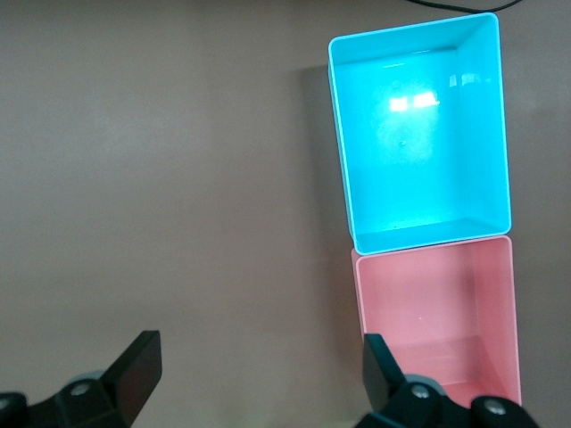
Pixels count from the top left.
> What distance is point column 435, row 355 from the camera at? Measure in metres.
~0.656 m.
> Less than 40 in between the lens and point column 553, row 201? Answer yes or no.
Yes.
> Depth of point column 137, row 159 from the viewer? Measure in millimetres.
~610 mm.
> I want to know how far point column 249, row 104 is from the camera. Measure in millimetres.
~597 mm.
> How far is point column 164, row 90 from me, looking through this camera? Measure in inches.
~23.4 in.
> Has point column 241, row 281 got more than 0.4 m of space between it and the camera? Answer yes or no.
Yes.
